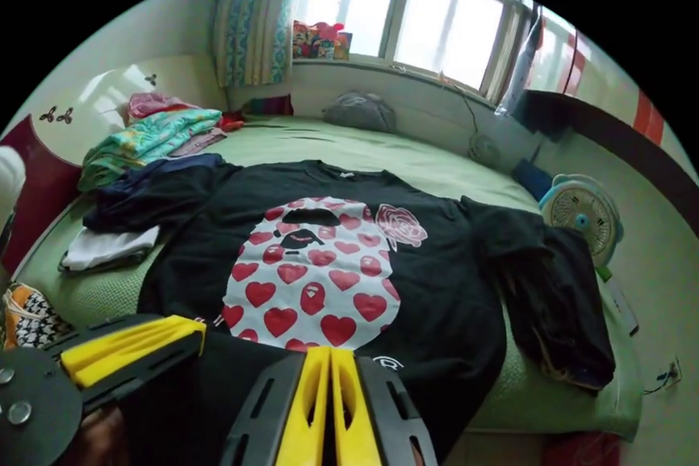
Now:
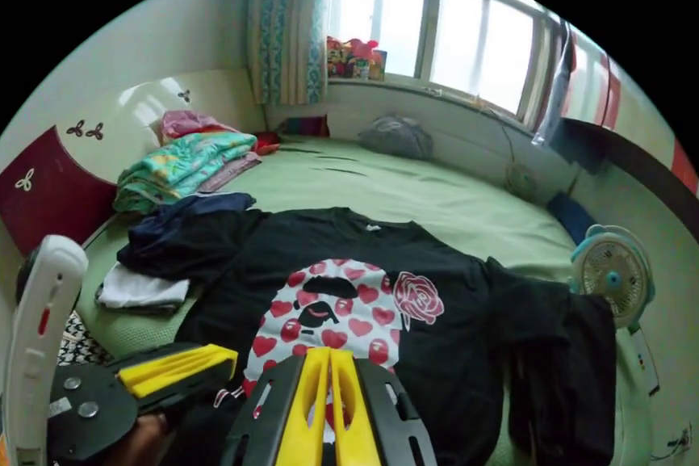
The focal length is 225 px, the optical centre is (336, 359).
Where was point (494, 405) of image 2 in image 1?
[495, 315]
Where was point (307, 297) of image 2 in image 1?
[287, 227]
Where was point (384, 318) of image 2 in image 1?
[370, 242]
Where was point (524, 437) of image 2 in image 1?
[531, 343]
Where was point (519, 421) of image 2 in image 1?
[522, 330]
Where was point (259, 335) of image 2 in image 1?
[238, 263]
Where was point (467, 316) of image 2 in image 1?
[452, 240]
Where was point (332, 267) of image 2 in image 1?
[311, 203]
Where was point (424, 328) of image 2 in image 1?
[412, 250]
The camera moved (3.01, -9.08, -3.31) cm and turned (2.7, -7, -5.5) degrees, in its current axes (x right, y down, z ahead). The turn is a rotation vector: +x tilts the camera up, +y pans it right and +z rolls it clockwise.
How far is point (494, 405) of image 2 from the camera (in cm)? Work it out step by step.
Same point in image 1: (495, 315)
Lens distortion: too large to triangulate
Depth ≈ 26.8 cm
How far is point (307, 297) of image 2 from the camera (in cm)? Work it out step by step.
Same point in image 1: (287, 227)
Lens distortion: too large to triangulate
Depth ≈ 35.4 cm
